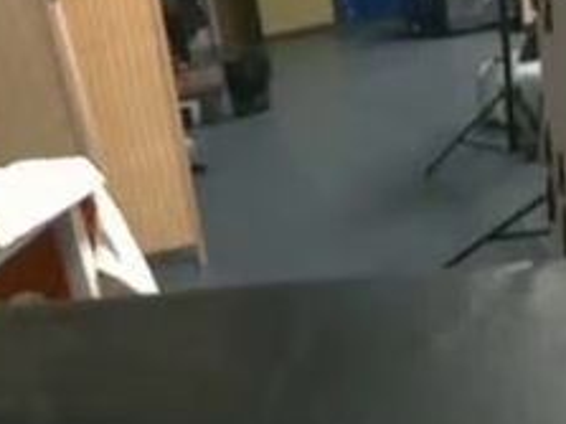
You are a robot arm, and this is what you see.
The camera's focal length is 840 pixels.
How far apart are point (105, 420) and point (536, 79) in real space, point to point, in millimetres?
Around 3362 millimetres.
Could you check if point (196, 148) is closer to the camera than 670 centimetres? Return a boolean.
True
